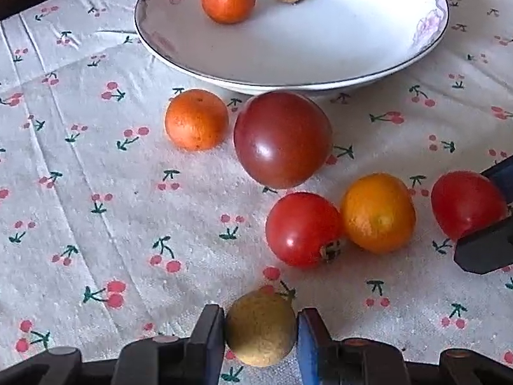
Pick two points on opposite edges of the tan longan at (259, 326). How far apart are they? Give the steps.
Physical size ≈ 2.7 cm
Endpoints: (259, 288), (261, 368)
Apparent size = √((261 − 259)² + (368 − 288)²) = 80 px
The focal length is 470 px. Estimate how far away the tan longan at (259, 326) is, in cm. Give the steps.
Distance = focal length × physical size ÷ apparent size = 470 × 2.7 ÷ 80 = 15.9 cm
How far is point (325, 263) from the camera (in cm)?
18.6
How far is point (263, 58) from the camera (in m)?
0.26
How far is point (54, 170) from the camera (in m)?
0.22
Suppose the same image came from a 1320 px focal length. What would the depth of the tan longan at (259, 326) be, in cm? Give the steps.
Distance = focal length × physical size ÷ apparent size = 1320 × 2.7 ÷ 80 = 44.6 cm
